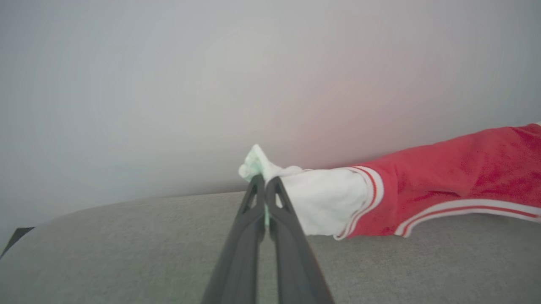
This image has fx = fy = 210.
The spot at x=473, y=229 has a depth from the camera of 21.8 centimetres.
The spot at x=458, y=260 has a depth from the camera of 19.4 centimetres.
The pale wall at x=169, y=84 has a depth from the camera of 27.7 centimetres.
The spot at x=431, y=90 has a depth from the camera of 29.0 centimetres.
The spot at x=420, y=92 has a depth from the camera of 29.2 centimetres.
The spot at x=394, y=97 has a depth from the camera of 29.6 centimetres.
